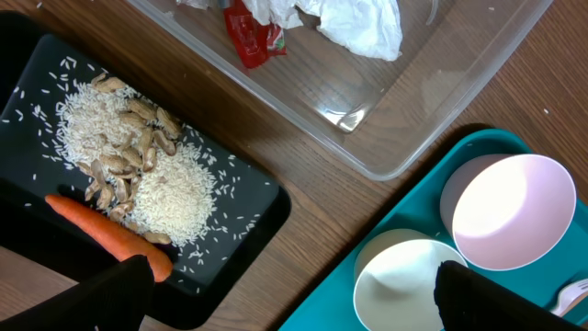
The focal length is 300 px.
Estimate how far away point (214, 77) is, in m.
0.271
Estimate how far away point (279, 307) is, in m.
0.352
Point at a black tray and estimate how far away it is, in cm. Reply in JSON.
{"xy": [39, 234], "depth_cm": 28.3}
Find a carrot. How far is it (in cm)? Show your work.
Position in the image: (123, 244)
Edges: (46, 201), (170, 272)
Span in the image = √((170 - 46)² + (272 - 201)²) = 143 px
Real span ≈ 13.3 cm
Distance = focal length · real span / span in the image = 300 · 13.3 / 143 = 27.9 cm
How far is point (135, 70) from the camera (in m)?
0.264
